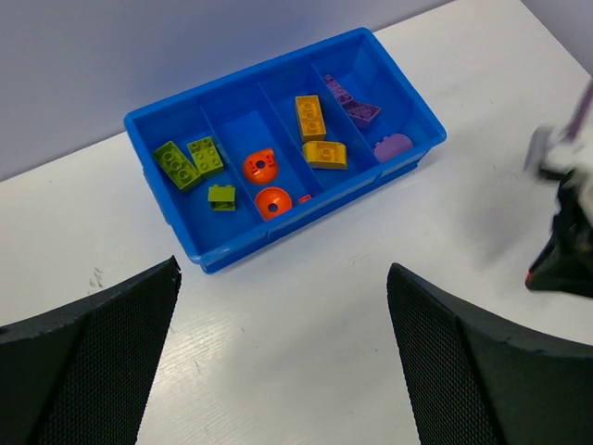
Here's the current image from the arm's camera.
1. how far to the olive-green plastic brick at 171,159 from the fingertips
0.363 metres
2. If we only count the gripper's forward direction, how far is the yellow brick at 311,124 from the fingertips?
0.350 metres
3. Would lining up on the yellow brick at 311,124 mean heading right? (Y/N)
Y
